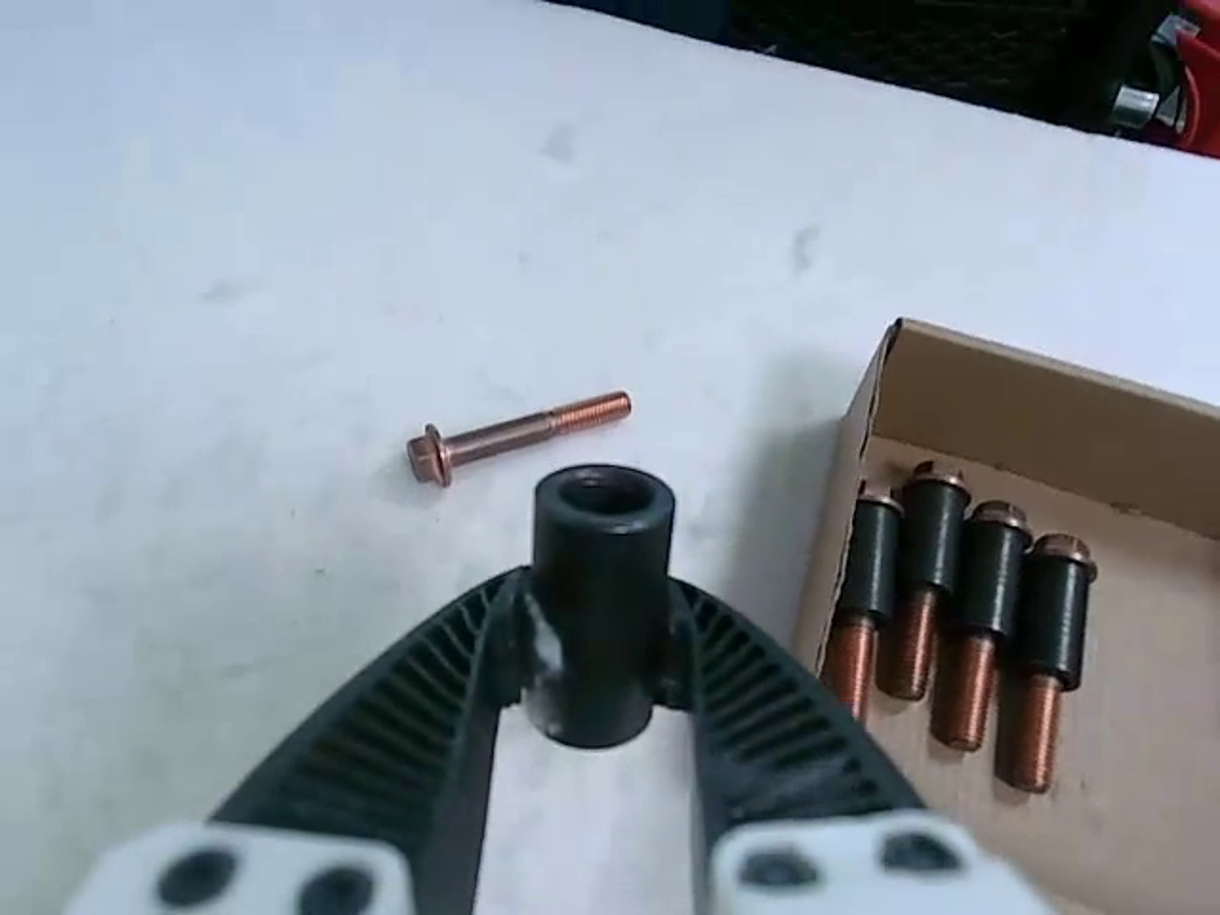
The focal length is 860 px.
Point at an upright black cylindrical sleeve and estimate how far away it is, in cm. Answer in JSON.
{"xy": [605, 525], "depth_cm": 11.6}
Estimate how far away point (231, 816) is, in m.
0.081
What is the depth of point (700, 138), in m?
0.371
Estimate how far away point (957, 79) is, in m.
0.617
